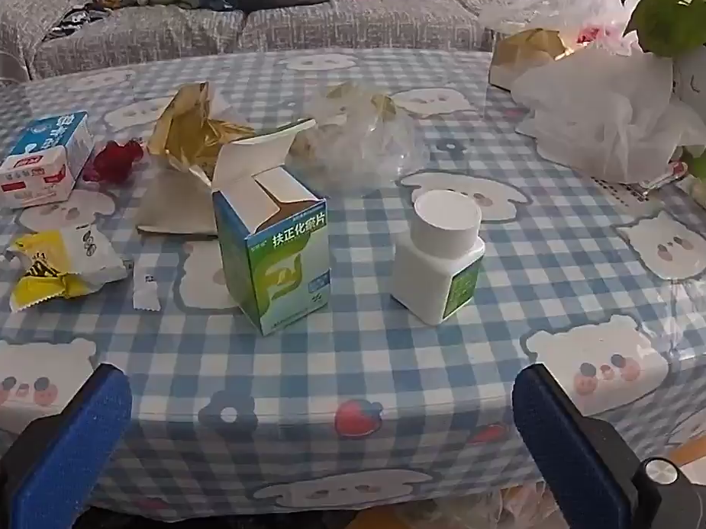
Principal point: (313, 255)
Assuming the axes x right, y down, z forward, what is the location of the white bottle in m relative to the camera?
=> (0.057, 0.008, 0.241)
